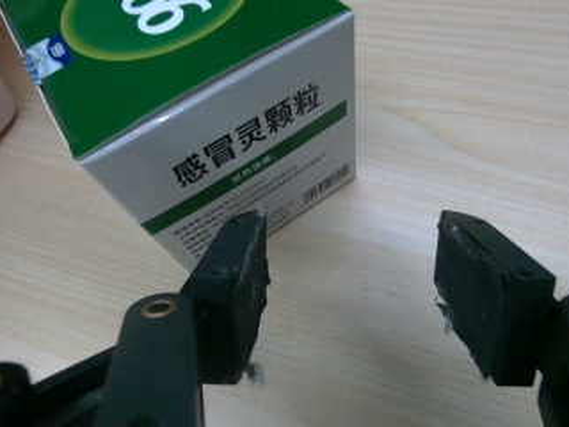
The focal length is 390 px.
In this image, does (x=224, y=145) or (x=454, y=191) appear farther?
(x=454, y=191)

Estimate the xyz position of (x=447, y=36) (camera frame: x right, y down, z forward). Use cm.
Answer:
(8.7, -9.4, 19.8)

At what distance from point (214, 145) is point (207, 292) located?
0.045 metres

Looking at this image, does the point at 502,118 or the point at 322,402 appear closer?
the point at 322,402

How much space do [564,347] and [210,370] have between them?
6.2cm

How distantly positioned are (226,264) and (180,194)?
0.134ft

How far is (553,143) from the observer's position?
156 mm

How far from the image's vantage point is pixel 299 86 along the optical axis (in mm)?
105

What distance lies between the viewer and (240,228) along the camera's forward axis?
0.090m

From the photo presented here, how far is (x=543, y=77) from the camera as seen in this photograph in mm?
175

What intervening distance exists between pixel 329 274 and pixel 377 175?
4.9 cm

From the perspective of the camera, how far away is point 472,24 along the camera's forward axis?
0.658 feet

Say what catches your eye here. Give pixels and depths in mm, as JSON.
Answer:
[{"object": "carton", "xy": [182, 98], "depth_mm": 90}]

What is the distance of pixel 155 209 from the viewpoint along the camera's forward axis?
0.107 m

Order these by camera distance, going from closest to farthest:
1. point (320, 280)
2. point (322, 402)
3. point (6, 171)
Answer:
point (322, 402) → point (320, 280) → point (6, 171)

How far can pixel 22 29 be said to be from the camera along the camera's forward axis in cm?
11.4

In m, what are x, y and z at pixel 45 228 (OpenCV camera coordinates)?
(-0.103, 0.007, 0.175)

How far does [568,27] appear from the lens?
189 mm
